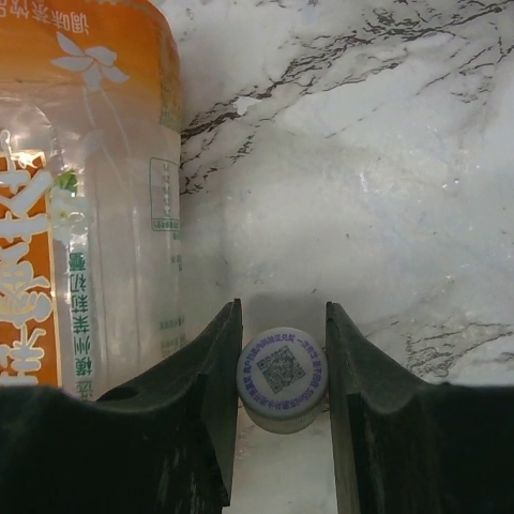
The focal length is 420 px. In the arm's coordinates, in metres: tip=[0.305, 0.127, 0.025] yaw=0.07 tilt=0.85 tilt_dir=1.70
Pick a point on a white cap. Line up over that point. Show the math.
White cap: pixel (282, 364)
Going straight down, the gripper lands at: (288, 315)
Error right in the picture ≈ 0.002 m
Error up in the picture ≈ -0.010 m
Picture right, in the arm's axes = (cos(yaw), sin(yaw)) = (cos(0.07), sin(0.07)) = (0.998, 0.070)
Picture up, in the arm's axes = (-sin(yaw), cos(yaw)) = (-0.070, 0.998)
Move = error right * picture right + error up * picture up = 0.002 * (0.998, 0.070) + (-0.010) * (-0.070, 0.998) = (0.003, -0.010) m
New position = tip + move = (0.305, 0.127) + (0.003, -0.010) = (0.308, 0.117) m
Distance to move = sqrt(0.003^2 + (-0.010)^2) = 0.010 m
Lined up before the move (within 0.02 m)? 0.010 < 0.02, so yes
